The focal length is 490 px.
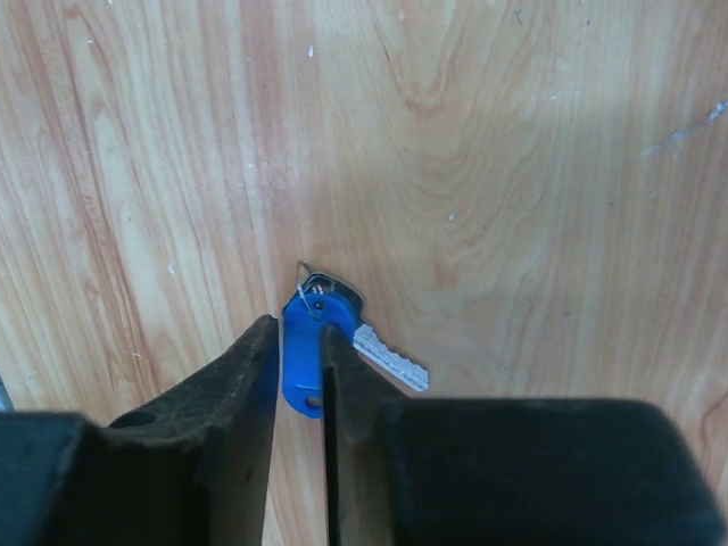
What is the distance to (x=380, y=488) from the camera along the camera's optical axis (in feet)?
0.111

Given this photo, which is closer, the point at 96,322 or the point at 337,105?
the point at 337,105

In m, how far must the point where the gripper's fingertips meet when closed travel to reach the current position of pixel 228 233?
0.036

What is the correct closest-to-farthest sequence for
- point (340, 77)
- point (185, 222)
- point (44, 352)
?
point (340, 77), point (185, 222), point (44, 352)

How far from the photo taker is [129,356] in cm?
16.9

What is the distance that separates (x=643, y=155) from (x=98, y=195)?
5.98 inches

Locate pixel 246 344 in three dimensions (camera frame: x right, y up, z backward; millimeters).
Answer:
(-29, -18, -118)

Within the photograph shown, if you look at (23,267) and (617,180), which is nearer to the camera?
(617,180)

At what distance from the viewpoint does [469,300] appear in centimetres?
14.7

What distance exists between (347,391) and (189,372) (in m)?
0.102

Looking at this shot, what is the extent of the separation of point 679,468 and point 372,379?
64 millimetres

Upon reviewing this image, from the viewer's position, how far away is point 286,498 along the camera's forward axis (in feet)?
0.625

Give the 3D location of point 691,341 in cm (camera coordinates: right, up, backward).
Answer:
(9.2, -1.9, -14.6)

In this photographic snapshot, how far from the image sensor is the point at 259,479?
100 mm

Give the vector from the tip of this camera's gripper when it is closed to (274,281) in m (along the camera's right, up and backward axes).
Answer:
(-0.008, 0.014, -0.002)

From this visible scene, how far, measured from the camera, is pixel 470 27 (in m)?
0.117

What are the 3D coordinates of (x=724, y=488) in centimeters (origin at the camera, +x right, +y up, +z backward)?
(11.4, -6.9, -16.7)

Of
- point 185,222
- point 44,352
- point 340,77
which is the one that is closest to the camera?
point 340,77

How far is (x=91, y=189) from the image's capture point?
143mm

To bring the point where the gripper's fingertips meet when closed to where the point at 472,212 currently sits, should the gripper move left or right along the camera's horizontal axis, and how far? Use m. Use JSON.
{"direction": "right", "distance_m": 0.050}

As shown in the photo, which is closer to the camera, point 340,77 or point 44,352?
point 340,77

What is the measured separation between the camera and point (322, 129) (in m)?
0.130

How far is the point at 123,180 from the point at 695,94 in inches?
5.96

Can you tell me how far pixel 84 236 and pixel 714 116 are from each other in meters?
0.176

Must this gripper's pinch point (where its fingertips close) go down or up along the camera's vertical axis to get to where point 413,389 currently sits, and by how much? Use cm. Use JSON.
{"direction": "down", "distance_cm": 2.1}

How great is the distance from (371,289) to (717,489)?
0.129m

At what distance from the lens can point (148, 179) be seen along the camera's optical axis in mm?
140
